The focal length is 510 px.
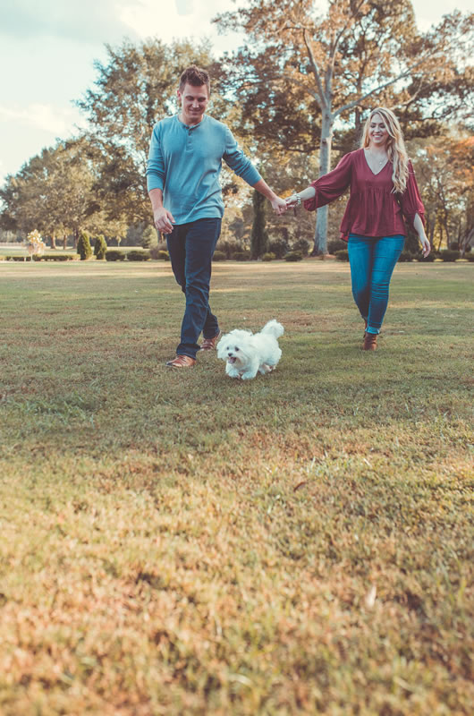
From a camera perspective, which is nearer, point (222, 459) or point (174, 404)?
point (222, 459)

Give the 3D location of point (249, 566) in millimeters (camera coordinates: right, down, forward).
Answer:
(39, 665, 1643)

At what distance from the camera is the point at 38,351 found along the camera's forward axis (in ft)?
15.9

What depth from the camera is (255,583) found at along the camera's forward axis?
156cm

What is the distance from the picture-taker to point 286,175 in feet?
163

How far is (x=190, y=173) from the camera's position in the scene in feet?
14.4

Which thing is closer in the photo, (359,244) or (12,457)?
(12,457)

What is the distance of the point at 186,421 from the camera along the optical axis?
2955 millimetres

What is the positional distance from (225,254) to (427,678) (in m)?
39.6

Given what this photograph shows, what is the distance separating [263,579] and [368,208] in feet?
13.7

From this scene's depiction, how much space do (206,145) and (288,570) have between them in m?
3.73

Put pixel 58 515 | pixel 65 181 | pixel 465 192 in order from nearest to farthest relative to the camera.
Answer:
pixel 58 515 → pixel 465 192 → pixel 65 181

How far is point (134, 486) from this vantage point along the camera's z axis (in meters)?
2.14

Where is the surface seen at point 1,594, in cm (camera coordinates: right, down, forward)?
(-67, 67, 147)

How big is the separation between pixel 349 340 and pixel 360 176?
1698 mm

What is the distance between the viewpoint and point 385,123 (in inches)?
188

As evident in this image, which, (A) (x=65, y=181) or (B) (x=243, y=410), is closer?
(B) (x=243, y=410)

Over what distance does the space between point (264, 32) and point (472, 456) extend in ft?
92.3

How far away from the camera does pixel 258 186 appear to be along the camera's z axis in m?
4.75

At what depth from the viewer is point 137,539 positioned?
1.76 meters

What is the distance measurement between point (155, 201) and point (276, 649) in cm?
370

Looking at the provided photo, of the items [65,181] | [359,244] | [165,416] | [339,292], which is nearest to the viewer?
[165,416]

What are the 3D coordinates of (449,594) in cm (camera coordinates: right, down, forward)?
(63, 70, 153)
